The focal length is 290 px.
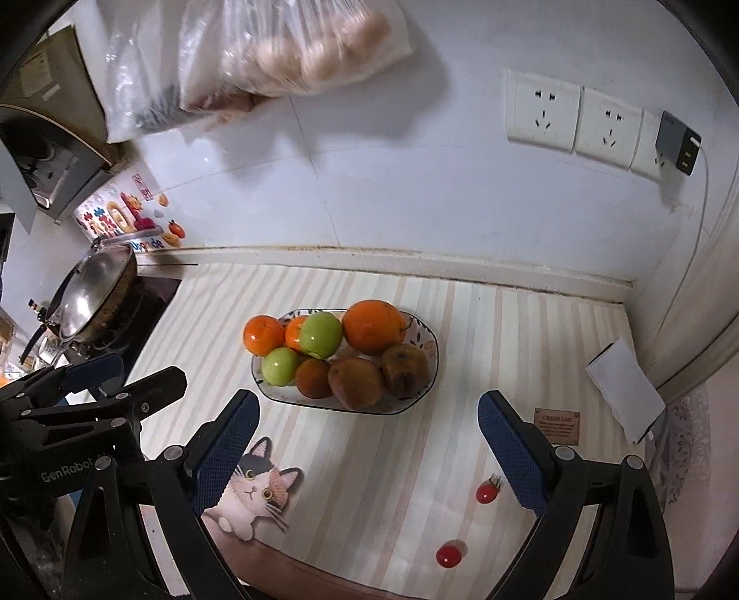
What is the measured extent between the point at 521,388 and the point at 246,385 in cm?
41.2

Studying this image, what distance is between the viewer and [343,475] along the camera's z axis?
0.321 meters

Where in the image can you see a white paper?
(623, 390)

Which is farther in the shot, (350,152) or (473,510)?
(350,152)

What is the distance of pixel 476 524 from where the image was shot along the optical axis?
0.828 feet

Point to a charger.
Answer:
[676, 143]

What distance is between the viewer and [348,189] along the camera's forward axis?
1.299 feet

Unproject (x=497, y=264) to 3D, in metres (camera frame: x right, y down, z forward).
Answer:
(0.209, -0.079, 0.422)

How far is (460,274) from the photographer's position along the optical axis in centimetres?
46.0

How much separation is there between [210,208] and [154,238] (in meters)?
0.329

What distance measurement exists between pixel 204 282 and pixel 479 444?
2.127 feet

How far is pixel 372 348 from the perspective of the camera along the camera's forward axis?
36.0cm

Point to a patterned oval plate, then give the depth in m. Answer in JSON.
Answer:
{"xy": [415, 400], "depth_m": 0.338}

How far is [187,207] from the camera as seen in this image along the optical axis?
1.661 ft

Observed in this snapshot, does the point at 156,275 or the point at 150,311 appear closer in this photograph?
the point at 150,311

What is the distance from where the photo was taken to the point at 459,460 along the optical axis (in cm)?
30.6

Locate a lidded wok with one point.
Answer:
[93, 295]

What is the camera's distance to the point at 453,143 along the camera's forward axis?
0.959 ft

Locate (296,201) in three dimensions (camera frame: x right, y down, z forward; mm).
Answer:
(-117, -187, 439)

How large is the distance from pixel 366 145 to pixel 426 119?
3.50 inches
